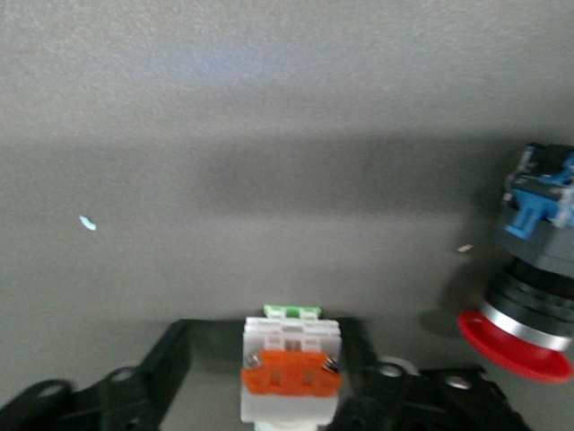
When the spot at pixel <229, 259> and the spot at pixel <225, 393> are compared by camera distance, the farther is the spot at pixel <225, 393>.
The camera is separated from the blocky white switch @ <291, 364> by 0.124 m.
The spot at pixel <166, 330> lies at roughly 0.145 m from the camera.
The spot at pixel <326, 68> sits 0.116 m from the camera.
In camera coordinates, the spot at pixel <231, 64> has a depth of 0.116 m.
